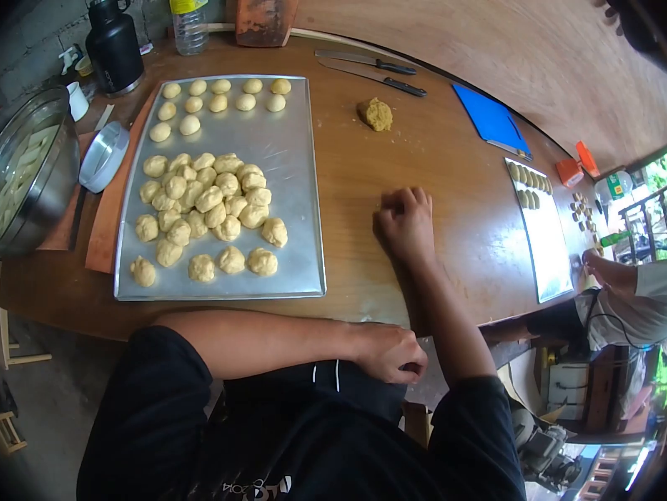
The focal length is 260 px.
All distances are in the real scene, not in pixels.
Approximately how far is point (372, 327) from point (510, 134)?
0.883 meters

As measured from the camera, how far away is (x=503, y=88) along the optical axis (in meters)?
0.663

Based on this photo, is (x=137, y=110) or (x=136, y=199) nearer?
(x=136, y=199)

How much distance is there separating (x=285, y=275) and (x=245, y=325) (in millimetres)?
100

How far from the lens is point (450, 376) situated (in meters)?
0.350

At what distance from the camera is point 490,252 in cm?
52.3

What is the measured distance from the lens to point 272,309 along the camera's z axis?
0.362 metres

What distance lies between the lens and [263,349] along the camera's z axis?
0.277 meters

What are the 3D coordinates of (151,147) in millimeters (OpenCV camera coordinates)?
(-321, -185, 343)

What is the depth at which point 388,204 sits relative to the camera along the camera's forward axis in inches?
17.78

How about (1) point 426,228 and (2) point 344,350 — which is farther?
(1) point 426,228

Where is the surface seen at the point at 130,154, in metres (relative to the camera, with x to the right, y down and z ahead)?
(-0.363, -0.173, 0.329)

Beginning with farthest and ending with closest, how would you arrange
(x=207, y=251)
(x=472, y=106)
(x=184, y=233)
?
(x=472, y=106), (x=207, y=251), (x=184, y=233)

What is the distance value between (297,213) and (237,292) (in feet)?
0.483

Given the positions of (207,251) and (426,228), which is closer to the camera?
(207,251)

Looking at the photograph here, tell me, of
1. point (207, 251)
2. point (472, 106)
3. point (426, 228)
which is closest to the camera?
point (207, 251)

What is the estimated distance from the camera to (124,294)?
277 mm

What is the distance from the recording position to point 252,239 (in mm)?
358

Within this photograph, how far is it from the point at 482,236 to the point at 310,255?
411 mm

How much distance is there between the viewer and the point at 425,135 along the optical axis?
1.826 feet

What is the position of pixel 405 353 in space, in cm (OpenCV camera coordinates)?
(10.0, 14.0, 32.2)

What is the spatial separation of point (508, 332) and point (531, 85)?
44.47 inches

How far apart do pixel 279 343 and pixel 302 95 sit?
458 mm
